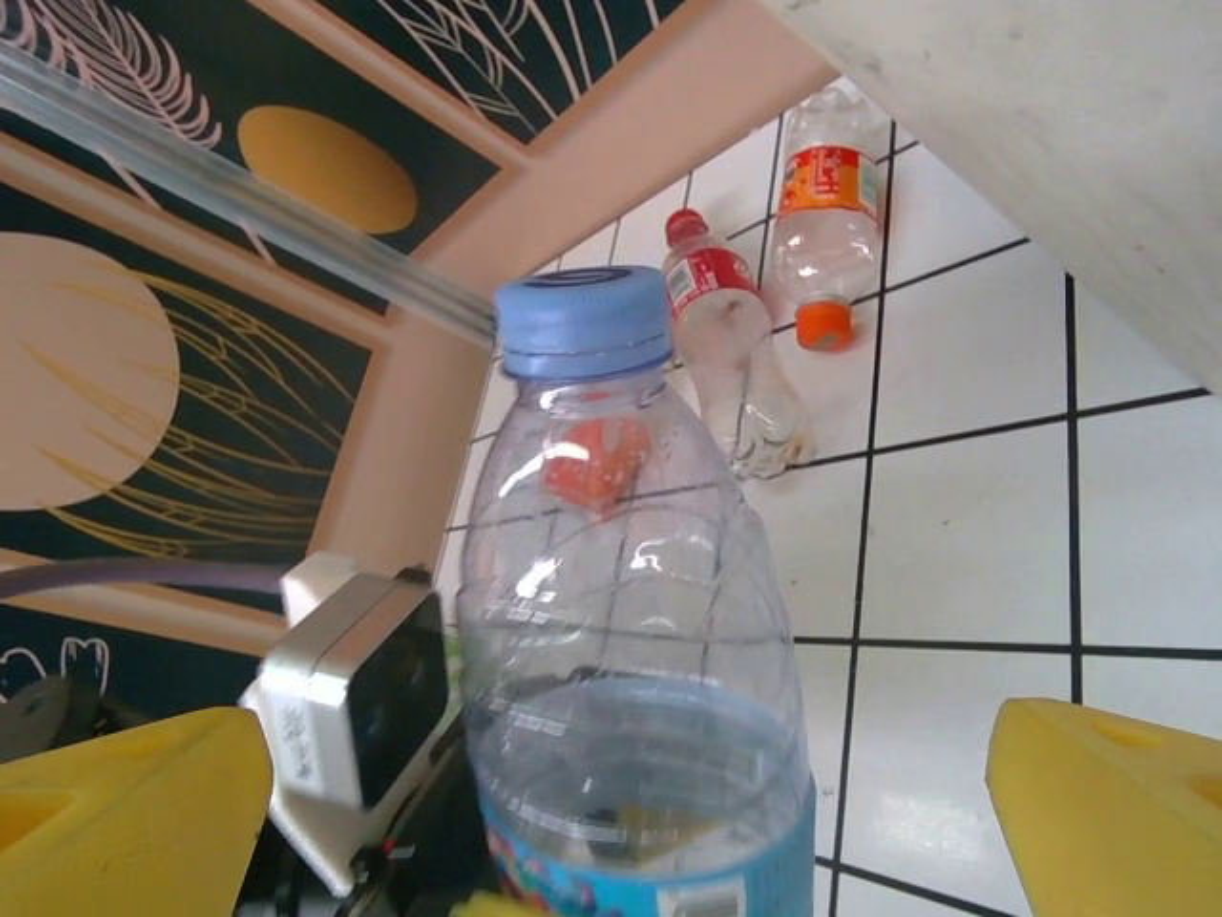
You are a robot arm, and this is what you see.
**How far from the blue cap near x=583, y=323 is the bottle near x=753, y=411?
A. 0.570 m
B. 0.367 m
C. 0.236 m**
B.

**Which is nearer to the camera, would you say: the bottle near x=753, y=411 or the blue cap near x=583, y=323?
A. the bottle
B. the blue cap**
B.

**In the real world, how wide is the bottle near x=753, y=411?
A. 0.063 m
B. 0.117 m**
A.

